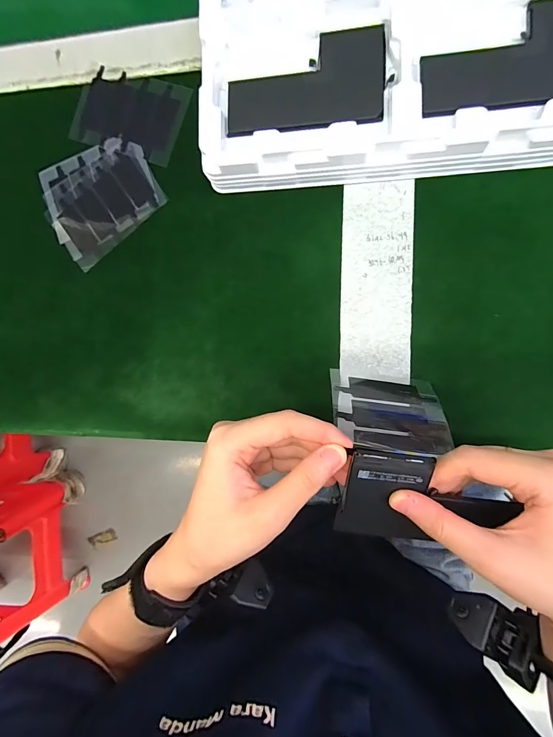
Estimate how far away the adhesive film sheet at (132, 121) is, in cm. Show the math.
Edge pixels: (79, 99), (181, 128)
Physical size ≈ 8.7 cm
Size in the image = √((181 − 79)² + (128 − 99)²) = 106 px
Focal length ≈ 350 px
Depth = focal length × physical size / size in the image = 350 × 8.7 / 106 = 28.7 cm
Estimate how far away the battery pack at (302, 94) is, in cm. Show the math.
Edge pixels: (228, 89), (385, 72)
Physical size ≈ 10.9 cm
Size in the image = √((385 − 228)² + (89 − 72)²) = 158 px
Depth = focal length × physical size / size in the image = 350 × 10.9 / 158 = 24.1 cm
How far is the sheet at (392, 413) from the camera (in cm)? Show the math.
Edge pixels: (332, 410), (449, 427)
Physical size ≈ 6.8 cm
Size in the image = √((449 − 332)² + (427 − 410)²) = 118 px
Depth = focal length × physical size / size in the image = 350 × 6.8 / 118 = 20.2 cm
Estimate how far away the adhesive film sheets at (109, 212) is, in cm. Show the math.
Edge pixels: (52, 228), (154, 176)
Physical size ≈ 9.5 cm
Size in the image = √((154 − 52)² + (228 − 176)²) = 114 px
Depth = focal length × physical size / size in the image = 350 × 9.5 / 114 = 29.2 cm
